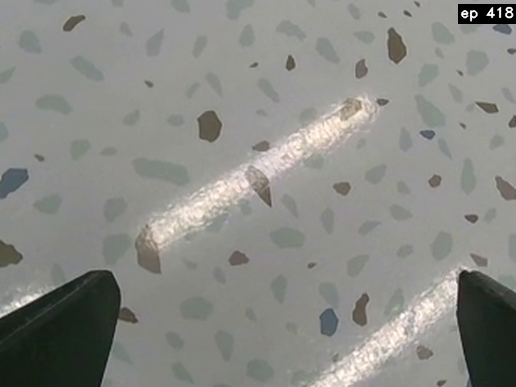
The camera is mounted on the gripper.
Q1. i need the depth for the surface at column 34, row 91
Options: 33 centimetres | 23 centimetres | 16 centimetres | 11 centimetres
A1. 33 centimetres

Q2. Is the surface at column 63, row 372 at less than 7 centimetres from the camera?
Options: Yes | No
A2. No

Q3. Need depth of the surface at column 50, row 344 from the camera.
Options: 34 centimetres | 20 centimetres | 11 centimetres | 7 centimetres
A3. 11 centimetres

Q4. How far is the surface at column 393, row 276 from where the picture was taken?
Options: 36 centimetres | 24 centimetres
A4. 36 centimetres

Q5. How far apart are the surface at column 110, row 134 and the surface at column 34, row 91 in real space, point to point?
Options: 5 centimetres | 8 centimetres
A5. 5 centimetres

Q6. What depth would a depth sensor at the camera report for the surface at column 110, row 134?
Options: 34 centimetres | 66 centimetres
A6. 34 centimetres

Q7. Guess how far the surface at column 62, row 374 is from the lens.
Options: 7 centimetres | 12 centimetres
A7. 12 centimetres

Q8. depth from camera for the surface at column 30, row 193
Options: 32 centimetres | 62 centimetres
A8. 32 centimetres

